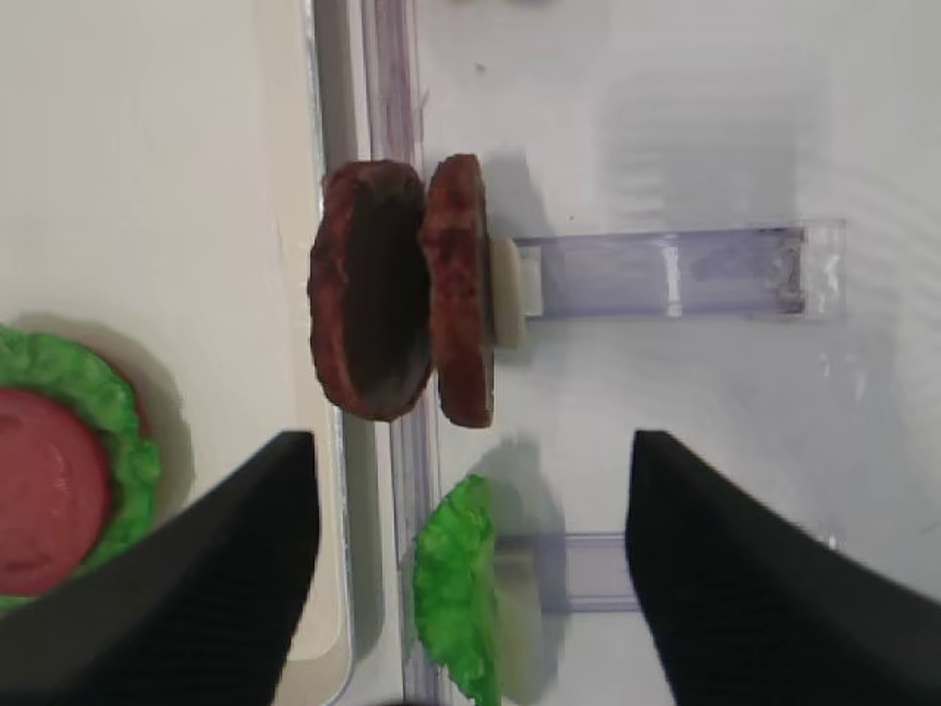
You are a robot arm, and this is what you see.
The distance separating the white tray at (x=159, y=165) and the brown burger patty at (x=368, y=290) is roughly 13.7 cm.
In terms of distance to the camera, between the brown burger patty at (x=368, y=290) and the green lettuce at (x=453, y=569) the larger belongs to the green lettuce.
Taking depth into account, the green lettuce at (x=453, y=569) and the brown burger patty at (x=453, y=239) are 15.4 cm apart.
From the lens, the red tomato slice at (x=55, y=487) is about 28.0 cm away.
